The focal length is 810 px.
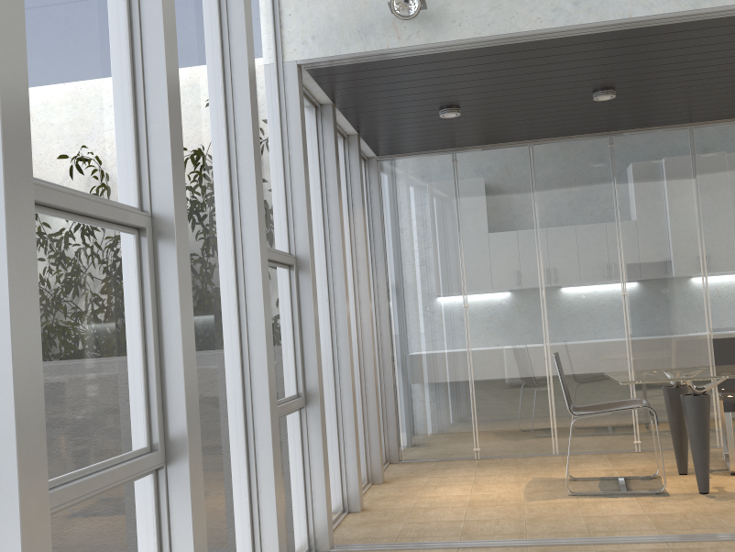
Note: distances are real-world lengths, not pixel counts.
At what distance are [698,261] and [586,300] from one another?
0.97 m

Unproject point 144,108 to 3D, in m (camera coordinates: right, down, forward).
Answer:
(-0.74, -0.55, 2.71)

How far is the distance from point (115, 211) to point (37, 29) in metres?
0.55

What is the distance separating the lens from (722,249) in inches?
265

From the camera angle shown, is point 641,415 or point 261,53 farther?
point 641,415

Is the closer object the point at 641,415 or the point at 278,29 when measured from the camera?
the point at 278,29

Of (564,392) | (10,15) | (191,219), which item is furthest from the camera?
(564,392)

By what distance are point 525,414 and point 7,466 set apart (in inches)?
223

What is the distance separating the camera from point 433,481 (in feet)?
20.1

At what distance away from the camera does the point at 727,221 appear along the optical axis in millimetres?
6724

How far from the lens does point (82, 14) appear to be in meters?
2.42

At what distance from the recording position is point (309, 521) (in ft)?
14.4

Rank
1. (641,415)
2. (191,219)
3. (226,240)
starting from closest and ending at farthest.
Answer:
(191,219), (226,240), (641,415)

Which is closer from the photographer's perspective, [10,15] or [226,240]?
[10,15]

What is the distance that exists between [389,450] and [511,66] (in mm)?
3604

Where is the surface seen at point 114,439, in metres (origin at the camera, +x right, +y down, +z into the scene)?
(-0.74, 0.48, 2.39)

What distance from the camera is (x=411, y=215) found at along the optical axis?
719 cm

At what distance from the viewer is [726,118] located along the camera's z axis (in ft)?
21.9

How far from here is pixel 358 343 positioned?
6.24m

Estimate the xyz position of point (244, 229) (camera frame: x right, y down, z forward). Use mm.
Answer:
(-543, -204, 3590)

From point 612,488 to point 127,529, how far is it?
388 centimetres

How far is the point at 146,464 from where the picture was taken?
2.50 metres

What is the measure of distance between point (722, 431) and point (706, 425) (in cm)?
122
